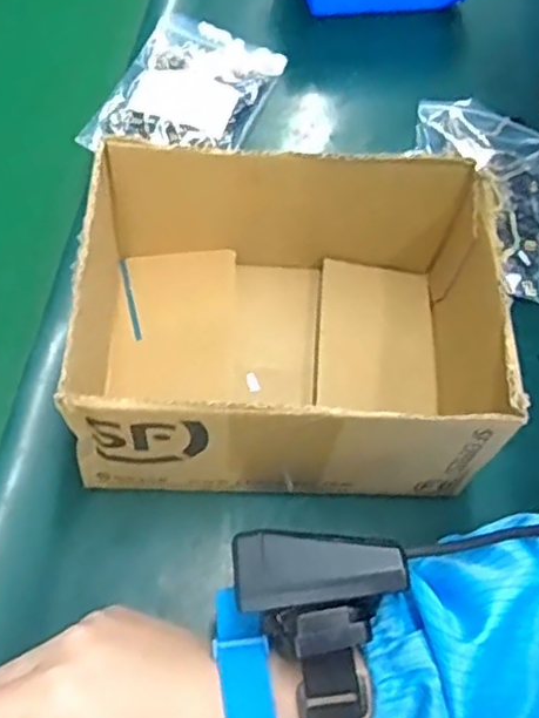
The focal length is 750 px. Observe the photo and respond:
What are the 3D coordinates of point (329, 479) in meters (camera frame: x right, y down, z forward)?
(0.030, 0.060, 0.380)

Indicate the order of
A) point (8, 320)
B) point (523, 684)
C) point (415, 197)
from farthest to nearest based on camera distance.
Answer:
point (8, 320), point (415, 197), point (523, 684)

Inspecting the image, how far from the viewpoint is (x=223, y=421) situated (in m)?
0.314

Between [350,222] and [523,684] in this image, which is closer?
[523,684]

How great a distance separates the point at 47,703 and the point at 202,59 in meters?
0.434

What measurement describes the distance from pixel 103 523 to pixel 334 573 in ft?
0.445

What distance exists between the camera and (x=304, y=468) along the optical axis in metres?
0.366

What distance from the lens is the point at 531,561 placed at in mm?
324

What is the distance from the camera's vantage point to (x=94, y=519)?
0.383 meters

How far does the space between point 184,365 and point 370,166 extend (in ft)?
0.485

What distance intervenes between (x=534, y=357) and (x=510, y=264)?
2.42 inches

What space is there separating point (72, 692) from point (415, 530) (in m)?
0.190

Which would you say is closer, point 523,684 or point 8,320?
point 523,684

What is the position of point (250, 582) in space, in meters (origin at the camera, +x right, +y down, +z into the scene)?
(-0.007, 0.089, 0.304)

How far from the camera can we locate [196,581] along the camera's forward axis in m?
0.389

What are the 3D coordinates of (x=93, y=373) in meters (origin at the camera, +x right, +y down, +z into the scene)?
(-0.097, 0.007, 0.417)

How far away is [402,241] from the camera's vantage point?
0.433m

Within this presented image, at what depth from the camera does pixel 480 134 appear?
521 mm

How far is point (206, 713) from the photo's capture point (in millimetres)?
298

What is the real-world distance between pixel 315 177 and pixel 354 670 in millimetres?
243

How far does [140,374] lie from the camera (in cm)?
41.5

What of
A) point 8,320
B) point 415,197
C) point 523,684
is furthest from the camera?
point 8,320
